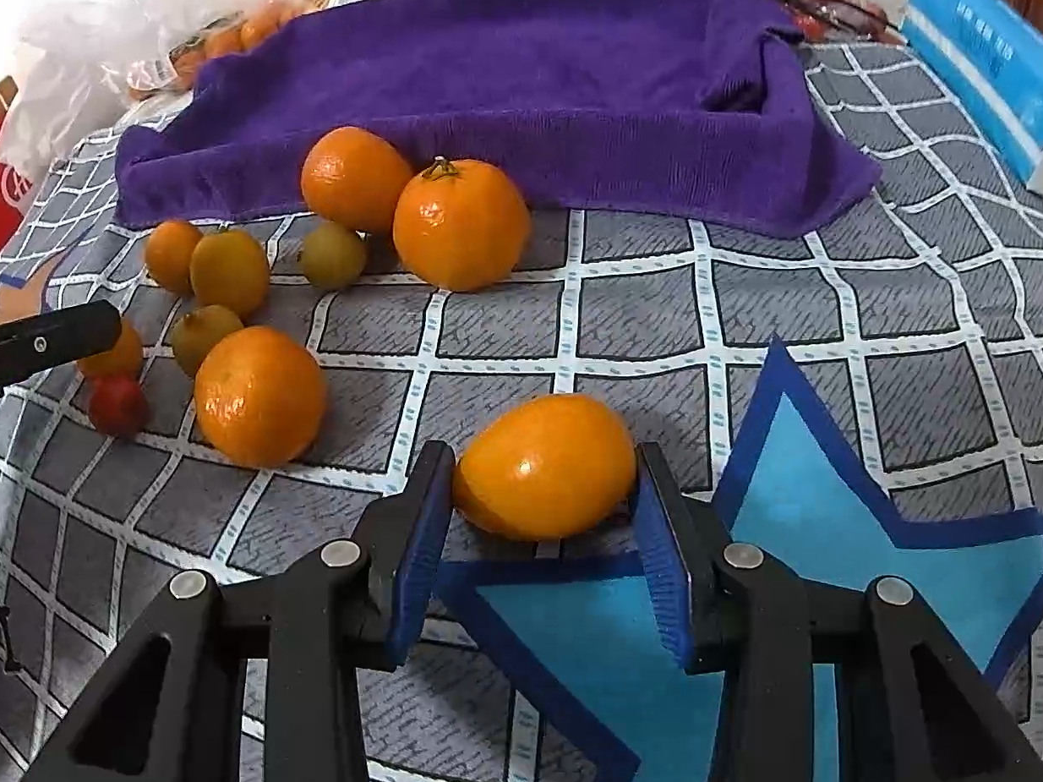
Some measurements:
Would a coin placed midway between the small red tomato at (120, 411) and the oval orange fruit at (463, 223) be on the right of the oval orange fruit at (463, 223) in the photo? no
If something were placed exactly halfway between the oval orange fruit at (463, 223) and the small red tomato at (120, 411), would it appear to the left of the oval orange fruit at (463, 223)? yes
